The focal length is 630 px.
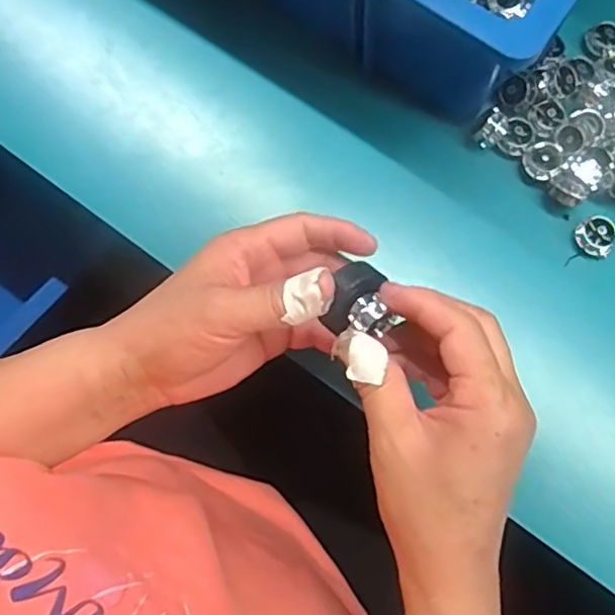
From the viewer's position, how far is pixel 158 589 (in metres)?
0.276

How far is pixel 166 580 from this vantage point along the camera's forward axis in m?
0.287

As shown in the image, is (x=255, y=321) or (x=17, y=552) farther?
(x=255, y=321)

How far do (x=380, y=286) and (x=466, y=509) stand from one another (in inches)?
4.14

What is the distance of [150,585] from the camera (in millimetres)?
273

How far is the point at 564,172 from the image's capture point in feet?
1.262

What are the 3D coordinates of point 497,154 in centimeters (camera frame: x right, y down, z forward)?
(12.6, -10.2, 40.2)

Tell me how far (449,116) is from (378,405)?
0.215 m

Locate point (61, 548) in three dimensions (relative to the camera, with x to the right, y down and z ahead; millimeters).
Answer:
(-93, 92, 256)

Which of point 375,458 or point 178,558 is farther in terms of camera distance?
point 178,558

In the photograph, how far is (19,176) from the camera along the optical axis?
70.1 cm

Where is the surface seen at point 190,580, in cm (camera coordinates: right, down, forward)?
(-5.3, 12.5, 30.3)

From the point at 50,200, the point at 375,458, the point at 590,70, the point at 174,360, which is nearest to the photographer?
the point at 375,458

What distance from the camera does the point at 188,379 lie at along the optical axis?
32.4 centimetres

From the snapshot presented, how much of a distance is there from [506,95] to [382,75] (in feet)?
0.274

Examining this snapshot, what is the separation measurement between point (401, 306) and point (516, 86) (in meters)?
0.203

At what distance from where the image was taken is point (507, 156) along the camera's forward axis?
1.318ft

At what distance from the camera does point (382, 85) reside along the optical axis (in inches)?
16.03

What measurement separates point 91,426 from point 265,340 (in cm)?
9.8

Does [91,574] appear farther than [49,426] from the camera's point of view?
No

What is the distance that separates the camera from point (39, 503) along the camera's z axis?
27.7cm

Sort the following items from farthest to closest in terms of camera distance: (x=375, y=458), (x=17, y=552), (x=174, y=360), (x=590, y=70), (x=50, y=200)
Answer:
1. (x=50, y=200)
2. (x=590, y=70)
3. (x=174, y=360)
4. (x=375, y=458)
5. (x=17, y=552)
